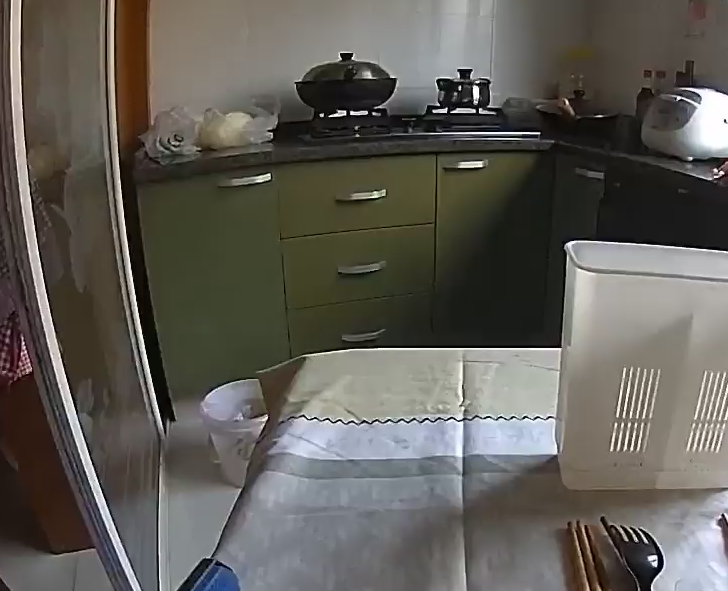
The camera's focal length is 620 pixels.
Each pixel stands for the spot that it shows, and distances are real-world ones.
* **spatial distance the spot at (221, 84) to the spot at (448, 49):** 85.5 cm
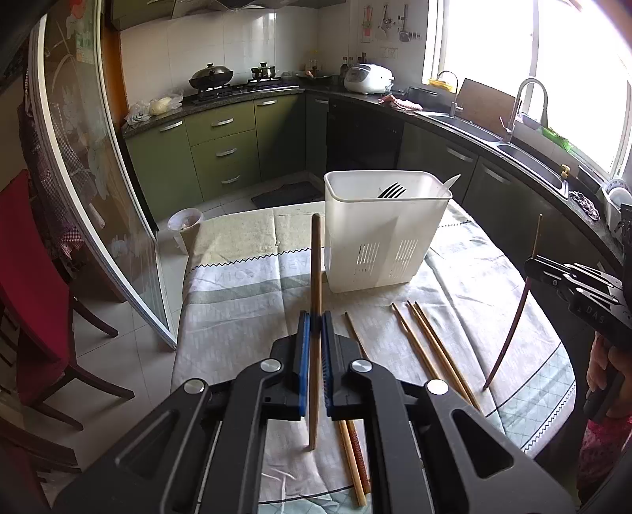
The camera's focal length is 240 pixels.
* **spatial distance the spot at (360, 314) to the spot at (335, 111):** 141.3 cm
